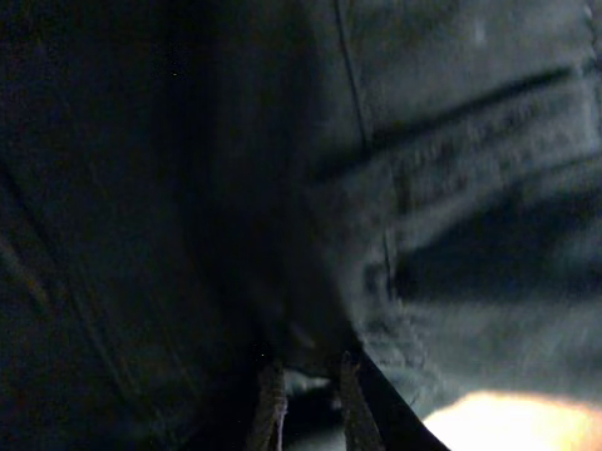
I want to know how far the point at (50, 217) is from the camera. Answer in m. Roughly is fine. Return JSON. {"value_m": 0.08}
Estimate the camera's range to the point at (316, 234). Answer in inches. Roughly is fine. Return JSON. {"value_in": 4}
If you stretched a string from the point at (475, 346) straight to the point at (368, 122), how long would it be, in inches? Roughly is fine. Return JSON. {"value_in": 3}
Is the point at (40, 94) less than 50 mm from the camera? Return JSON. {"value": false}
